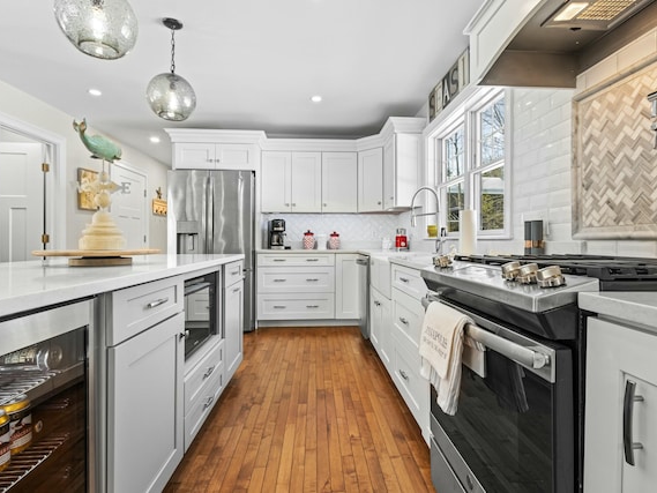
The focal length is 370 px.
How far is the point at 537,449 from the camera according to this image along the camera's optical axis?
0.77m

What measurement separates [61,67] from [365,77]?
2765mm

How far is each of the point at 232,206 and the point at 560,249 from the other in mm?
3550

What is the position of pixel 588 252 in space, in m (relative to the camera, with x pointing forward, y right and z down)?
(1.47, 1.06, 0.02)

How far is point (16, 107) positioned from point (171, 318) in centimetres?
398

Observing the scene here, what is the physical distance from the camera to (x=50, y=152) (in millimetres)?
4502

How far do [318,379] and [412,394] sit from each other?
997 millimetres

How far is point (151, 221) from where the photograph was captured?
7047mm

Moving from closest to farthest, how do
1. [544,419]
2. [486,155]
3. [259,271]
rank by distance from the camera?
[544,419] → [486,155] → [259,271]

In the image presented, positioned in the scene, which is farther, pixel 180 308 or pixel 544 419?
pixel 180 308

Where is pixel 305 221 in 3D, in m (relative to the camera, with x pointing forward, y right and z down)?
(5.11, -0.31, -0.35)

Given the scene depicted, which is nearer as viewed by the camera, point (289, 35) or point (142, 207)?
point (289, 35)

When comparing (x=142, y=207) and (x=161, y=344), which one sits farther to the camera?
(x=142, y=207)

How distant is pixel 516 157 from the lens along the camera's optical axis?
205 centimetres

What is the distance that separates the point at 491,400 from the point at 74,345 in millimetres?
1073

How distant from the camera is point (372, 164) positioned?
15.5 ft

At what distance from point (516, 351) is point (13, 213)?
17.7 feet

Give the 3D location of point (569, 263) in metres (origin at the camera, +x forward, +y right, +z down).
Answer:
(0.90, 0.60, 0.04)

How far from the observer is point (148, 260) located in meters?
2.07

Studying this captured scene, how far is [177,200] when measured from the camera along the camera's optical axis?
437 centimetres

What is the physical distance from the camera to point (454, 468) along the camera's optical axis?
48.2 inches

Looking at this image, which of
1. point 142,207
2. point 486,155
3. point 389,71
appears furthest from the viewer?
point 142,207

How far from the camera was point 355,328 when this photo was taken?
4463mm
